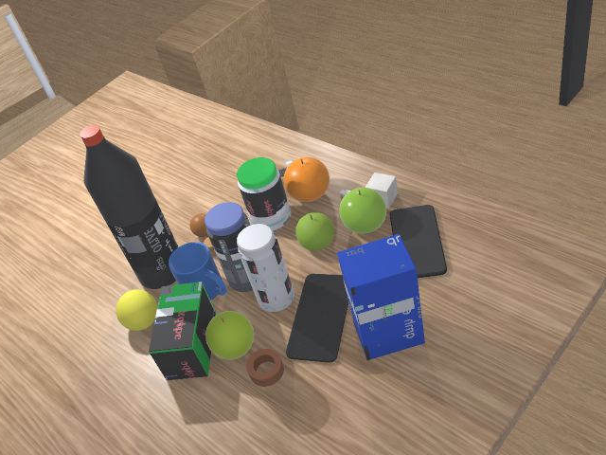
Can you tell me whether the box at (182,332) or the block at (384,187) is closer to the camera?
The nearer one is the box.
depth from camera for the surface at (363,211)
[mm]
Roughly 1087 mm from the viewpoint.
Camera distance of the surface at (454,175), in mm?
2494 mm, roughly.
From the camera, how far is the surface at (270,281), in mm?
The surface at (270,281) sits about 998 mm away.
